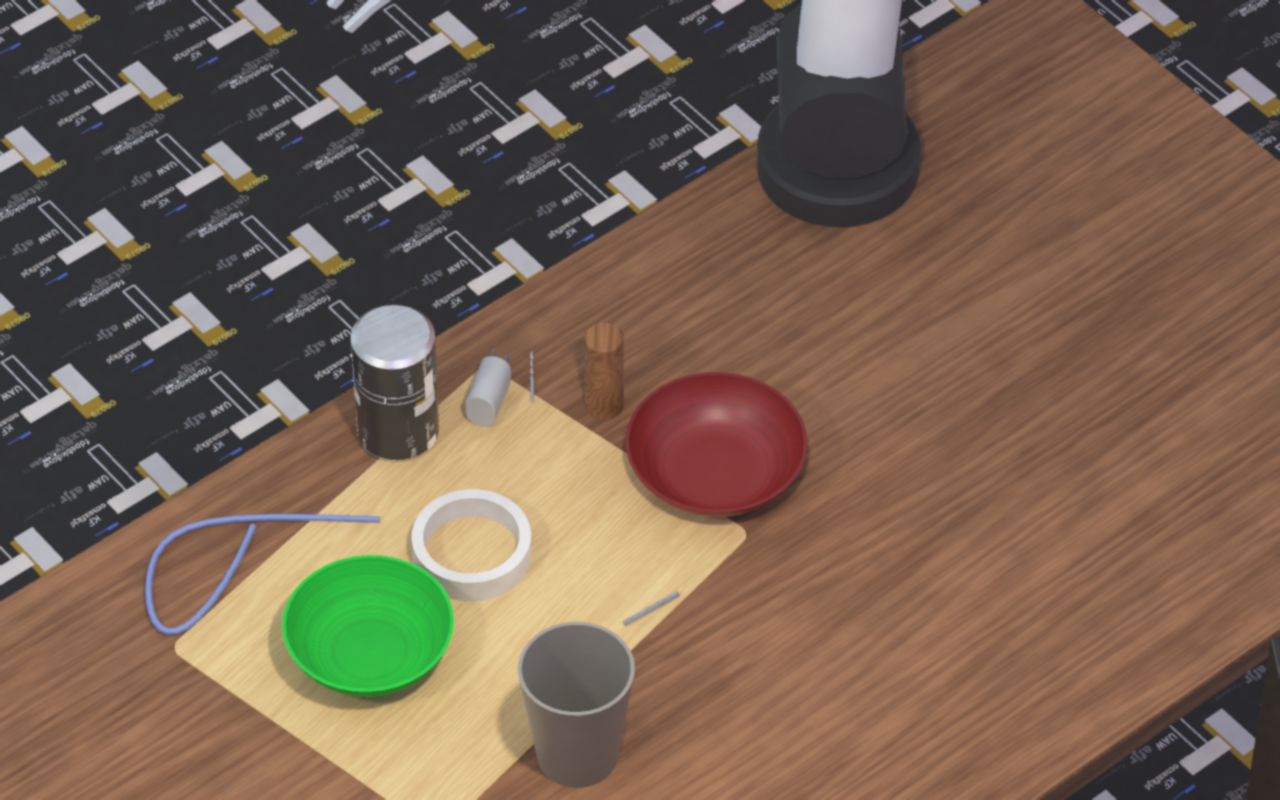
> Guess how far the plug near x=488, y=390 is from the lens.
About 402 cm
> The can near x=395, y=382 — depth?
About 394 cm
> How far is the bowl near x=716, y=443 from where the picture was taken?
About 403 cm
